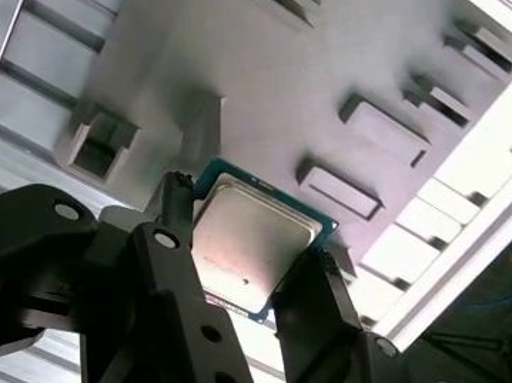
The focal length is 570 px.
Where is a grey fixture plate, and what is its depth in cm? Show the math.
Position in the image: (196, 32)
Endpoints: (109, 38), (475, 121)
Apparent span = √((475 - 109)² + (121 - 38)²) = 375 px
Physical span ≈ 21.6 cm
Depth = focal length × physical span / apparent span = 570 × 21.6 / 375 = 32.8 cm
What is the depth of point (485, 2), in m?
0.314
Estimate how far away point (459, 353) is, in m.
1.447
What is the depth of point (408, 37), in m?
0.321
